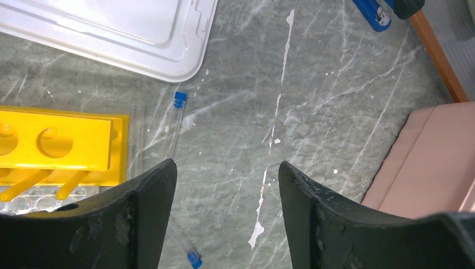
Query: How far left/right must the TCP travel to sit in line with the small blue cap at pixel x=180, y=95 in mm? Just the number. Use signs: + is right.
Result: -59
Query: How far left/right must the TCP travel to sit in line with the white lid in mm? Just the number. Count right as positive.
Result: -92
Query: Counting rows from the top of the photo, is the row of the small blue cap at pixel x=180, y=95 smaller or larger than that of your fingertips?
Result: smaller
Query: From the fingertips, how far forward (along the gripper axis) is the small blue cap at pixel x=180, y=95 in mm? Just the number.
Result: 126
